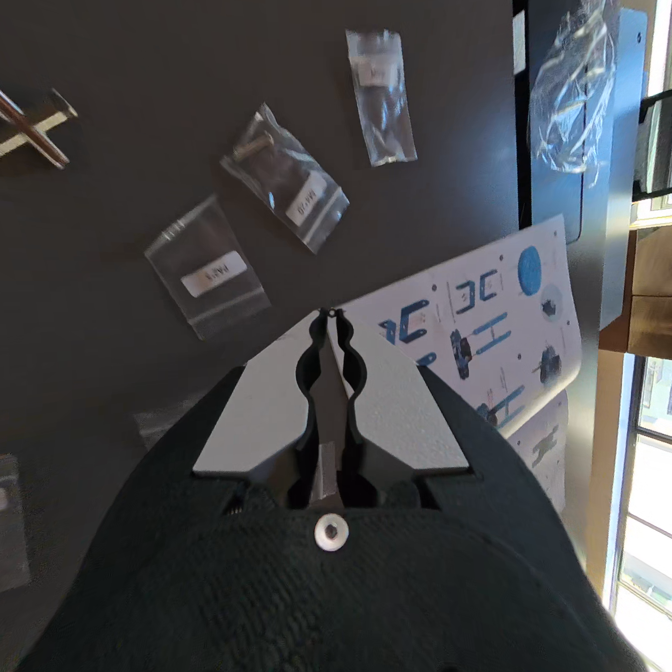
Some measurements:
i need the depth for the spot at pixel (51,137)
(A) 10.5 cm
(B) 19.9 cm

A

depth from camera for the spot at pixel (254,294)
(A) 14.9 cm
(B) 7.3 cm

A

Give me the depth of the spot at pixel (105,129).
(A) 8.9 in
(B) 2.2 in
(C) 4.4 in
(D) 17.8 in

C

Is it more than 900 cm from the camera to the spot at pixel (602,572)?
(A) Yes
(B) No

B

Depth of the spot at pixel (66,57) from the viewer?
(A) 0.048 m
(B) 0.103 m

B

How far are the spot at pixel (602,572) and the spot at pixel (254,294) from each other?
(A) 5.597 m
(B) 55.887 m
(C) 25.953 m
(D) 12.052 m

A

